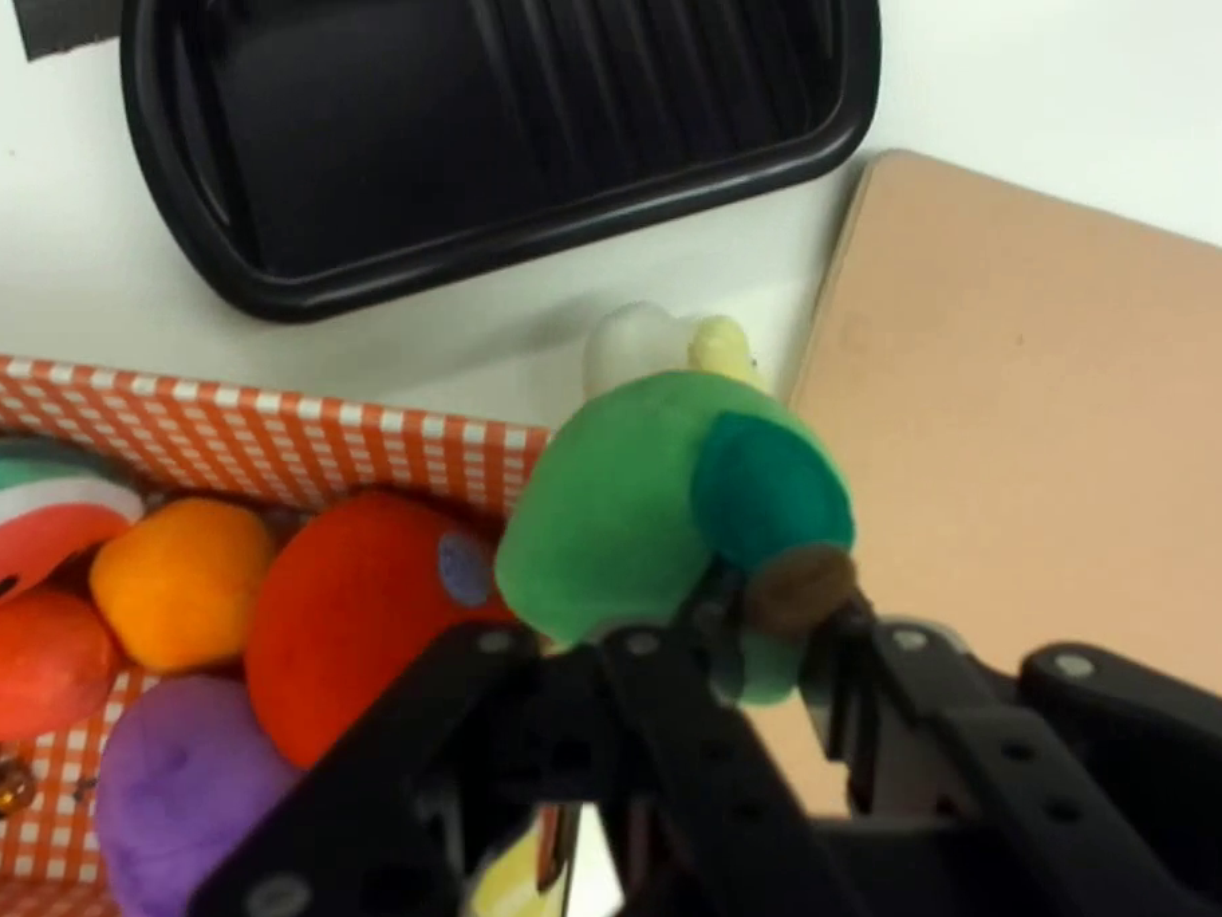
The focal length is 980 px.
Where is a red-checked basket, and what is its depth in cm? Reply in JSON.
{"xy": [319, 437], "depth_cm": 26.5}
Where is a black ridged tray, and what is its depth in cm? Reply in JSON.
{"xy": [359, 152], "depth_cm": 35.0}
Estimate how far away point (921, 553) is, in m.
0.33
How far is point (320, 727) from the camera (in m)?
0.25
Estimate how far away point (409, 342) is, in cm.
34.6
